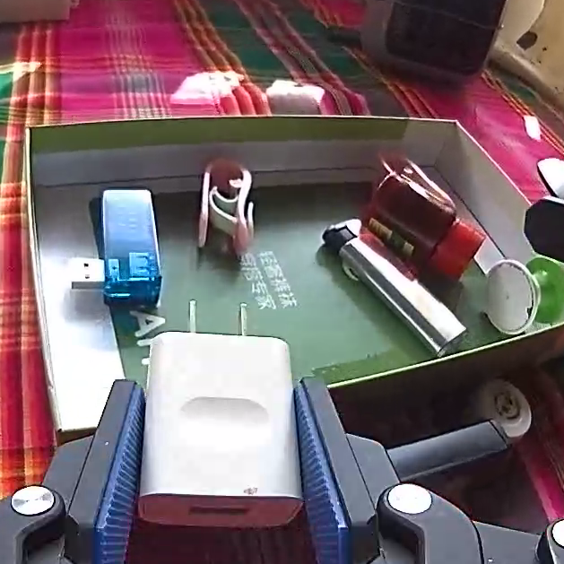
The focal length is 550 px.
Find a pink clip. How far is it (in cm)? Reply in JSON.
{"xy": [227, 208], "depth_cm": 24.3}
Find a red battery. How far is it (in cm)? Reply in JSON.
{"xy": [422, 217], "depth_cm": 24.0}
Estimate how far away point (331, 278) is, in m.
0.240
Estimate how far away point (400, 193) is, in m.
0.243
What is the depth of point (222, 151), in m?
0.266
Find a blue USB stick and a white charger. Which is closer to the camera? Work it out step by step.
Blue USB stick: at (131, 246), depth ≈ 21.3 cm
White charger: at (221, 432), depth ≈ 10.6 cm
Depths: 10.6 < 21.3
Closer: white charger
